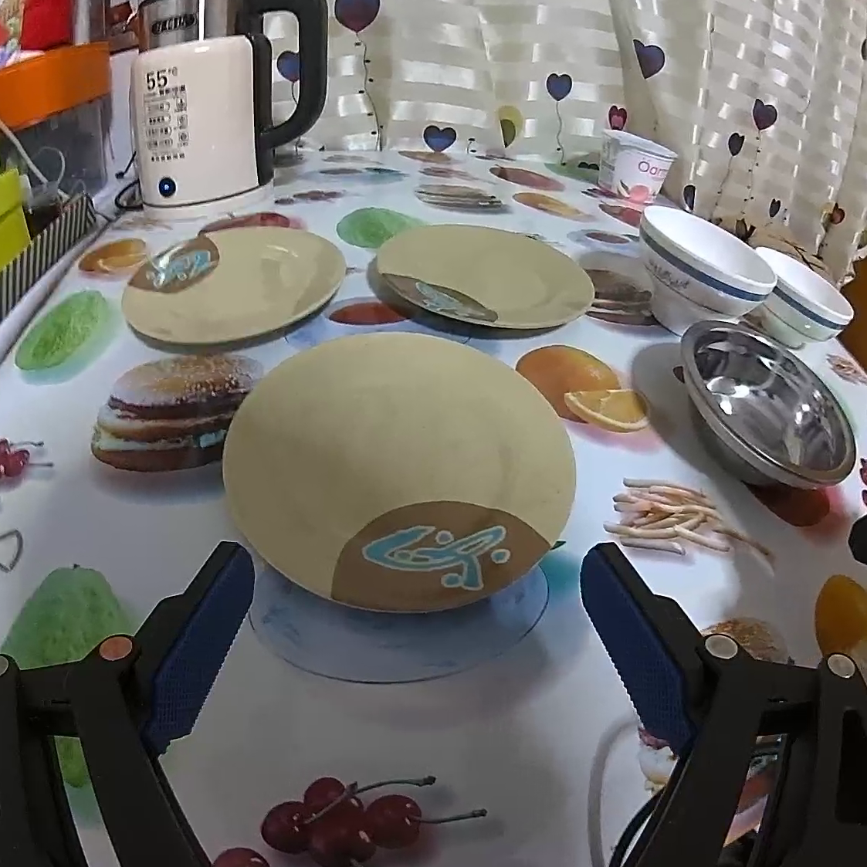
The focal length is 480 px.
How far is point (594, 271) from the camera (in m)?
0.362
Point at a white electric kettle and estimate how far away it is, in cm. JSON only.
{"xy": [208, 139], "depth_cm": 34.6}
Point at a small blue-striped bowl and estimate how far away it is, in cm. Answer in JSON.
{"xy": [706, 275], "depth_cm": 24.5}
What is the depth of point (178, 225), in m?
0.380
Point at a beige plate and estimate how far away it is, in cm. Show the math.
Location: (397, 470)
Edges: (222, 472), (574, 472)
Span in the image = 574 - 222 = 352 px
Physical span: about 14.7 cm
Distance from the camera = focal length * physical span / span in the image = 480 * 14.7 / 352 = 20.0 cm
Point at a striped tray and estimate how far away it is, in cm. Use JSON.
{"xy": [40, 251], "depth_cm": 31.1}
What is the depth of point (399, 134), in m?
0.586
